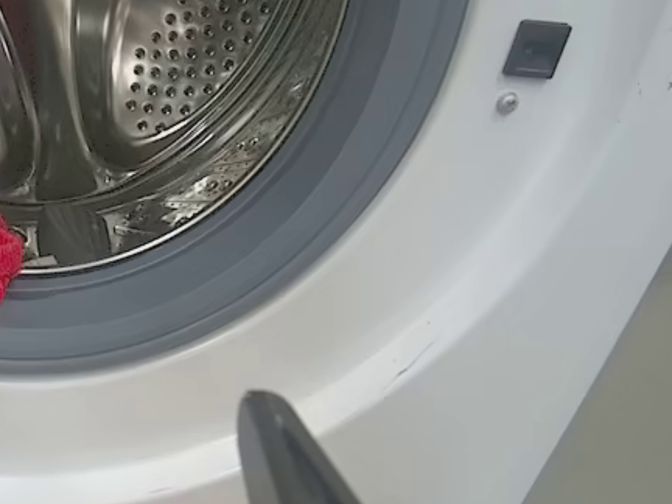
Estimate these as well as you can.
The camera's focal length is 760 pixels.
- the point at <372, 115> depth: 35.8 centimeters
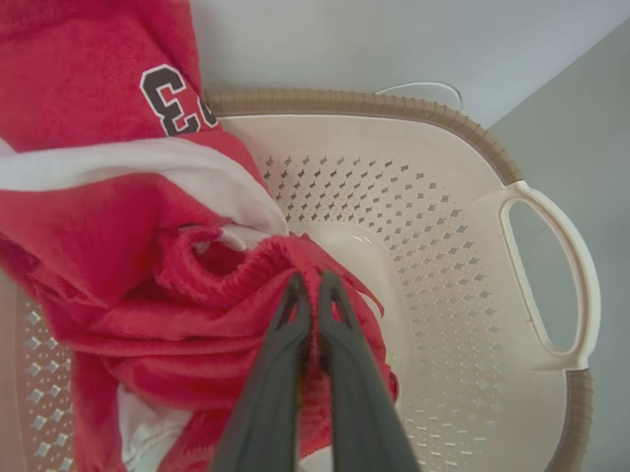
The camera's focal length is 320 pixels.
- the point at <496, 268> depth: 20.1 centimeters
